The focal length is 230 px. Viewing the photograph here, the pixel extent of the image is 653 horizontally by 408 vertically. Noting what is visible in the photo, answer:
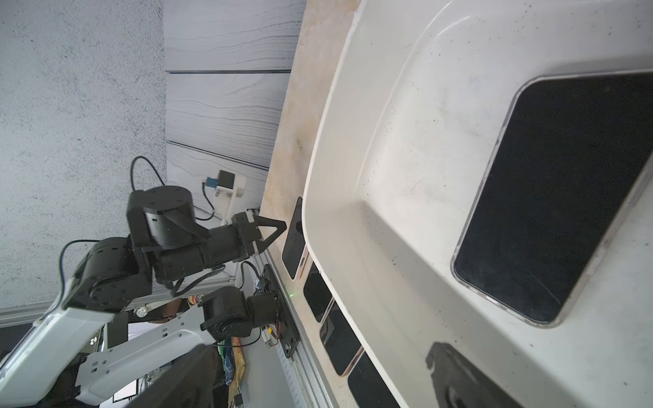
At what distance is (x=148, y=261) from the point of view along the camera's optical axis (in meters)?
0.279

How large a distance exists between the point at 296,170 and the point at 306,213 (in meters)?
0.206

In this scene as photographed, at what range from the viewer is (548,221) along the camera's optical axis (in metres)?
0.158

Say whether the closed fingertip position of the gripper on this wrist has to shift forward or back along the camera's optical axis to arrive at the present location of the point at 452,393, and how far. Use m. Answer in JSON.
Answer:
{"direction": "back", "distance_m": 0.018}

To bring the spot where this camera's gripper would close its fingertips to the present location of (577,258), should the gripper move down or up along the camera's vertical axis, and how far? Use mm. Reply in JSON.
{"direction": "up", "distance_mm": 26}

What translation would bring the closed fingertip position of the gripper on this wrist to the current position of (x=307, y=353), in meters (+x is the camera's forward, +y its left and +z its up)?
(0.318, 0.028, -0.181)

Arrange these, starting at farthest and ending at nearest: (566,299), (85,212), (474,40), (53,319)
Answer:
(85,212) > (53,319) > (474,40) > (566,299)

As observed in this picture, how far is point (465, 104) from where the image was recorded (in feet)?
0.663

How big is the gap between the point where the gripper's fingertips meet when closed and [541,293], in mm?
164

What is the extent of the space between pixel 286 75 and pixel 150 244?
1.419 feet

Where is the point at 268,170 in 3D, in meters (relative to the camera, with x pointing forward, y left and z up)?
(0.631, 0.148, 0.116)

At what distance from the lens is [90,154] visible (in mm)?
447

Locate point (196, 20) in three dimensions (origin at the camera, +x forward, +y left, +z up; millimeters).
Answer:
(422, 232, 335)

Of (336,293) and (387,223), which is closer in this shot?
(336,293)

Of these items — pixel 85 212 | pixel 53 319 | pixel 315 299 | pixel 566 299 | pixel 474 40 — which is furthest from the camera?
pixel 85 212

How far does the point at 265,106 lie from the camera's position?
0.538 meters

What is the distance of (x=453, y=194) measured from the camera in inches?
8.32

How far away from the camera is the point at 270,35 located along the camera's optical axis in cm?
47.7

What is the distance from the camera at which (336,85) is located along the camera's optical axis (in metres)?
0.223

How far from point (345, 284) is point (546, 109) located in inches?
7.83

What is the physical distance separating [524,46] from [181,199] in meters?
0.347

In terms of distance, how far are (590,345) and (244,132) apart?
602 mm

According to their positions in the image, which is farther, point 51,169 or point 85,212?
point 85,212

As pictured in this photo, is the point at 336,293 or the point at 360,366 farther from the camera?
the point at 360,366

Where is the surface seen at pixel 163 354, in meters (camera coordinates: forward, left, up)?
(0.383, 0.266, -0.215)

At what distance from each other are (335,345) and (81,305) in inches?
12.56

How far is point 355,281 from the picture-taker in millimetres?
234
